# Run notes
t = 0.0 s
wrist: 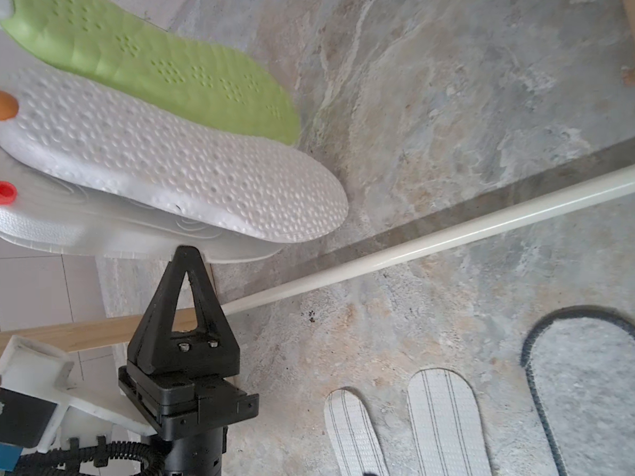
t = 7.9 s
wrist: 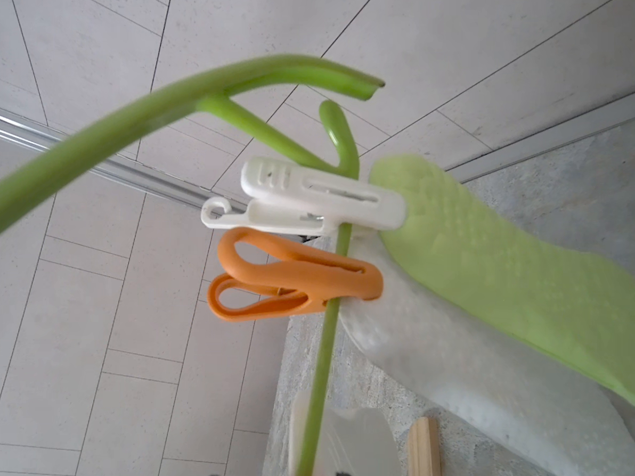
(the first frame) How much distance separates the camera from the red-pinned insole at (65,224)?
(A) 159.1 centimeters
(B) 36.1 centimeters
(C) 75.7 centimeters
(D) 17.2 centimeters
D
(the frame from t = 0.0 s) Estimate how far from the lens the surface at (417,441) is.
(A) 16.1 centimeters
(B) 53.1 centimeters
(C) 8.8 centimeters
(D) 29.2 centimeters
D
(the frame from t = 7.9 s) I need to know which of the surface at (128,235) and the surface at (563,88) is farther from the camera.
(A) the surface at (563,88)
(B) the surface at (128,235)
B
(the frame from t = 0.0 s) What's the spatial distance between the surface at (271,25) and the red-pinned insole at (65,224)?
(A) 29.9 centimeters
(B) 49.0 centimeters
A
